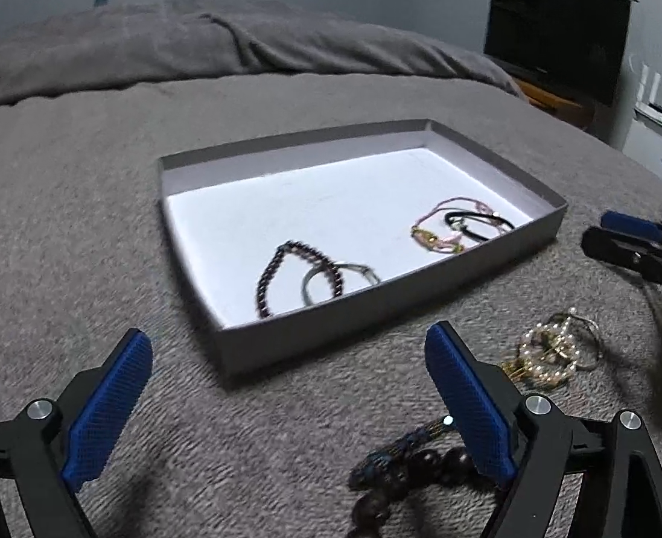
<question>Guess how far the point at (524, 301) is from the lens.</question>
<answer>22.5 cm</answer>
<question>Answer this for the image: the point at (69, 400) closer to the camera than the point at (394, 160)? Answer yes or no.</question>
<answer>Yes</answer>
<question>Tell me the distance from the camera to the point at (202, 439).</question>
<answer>14.3 cm</answer>
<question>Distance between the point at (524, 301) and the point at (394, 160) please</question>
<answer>20.9 cm</answer>
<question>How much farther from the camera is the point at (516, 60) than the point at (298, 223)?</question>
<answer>107.2 cm</answer>
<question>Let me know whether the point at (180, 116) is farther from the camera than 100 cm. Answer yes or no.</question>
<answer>No</answer>
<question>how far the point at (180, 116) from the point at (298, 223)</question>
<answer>29.5 cm</answer>
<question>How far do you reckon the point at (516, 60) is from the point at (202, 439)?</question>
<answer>181.1 cm</answer>
